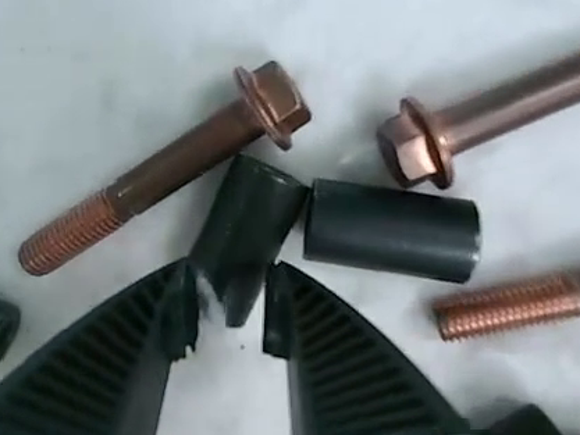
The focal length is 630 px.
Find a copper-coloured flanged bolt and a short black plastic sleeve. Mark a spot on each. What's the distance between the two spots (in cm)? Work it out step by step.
Copper-coloured flanged bolt: at (163, 167), depth ≈ 13.0 cm
Short black plastic sleeve: at (246, 220), depth ≈ 12.6 cm
Difference across the image ≈ 2.0 cm
Depth difference = 13.0 − 12.6 = 0.4 cm
Total distance = √(difference across the image² + depth difference²) = √(2.0² + 0.4²) = 2.0 cm
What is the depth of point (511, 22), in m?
0.13
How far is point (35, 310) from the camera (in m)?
0.15
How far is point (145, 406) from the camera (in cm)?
9.9
